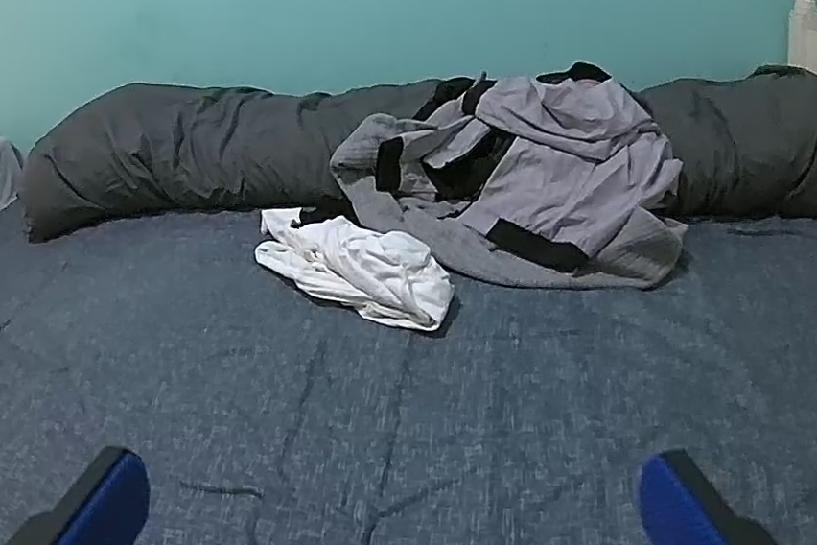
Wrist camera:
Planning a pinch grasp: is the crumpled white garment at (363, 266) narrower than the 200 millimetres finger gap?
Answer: Yes.
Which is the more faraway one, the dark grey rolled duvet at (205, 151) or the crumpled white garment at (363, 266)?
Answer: dark grey rolled duvet
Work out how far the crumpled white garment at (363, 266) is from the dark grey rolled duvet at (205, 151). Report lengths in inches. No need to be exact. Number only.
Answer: 20
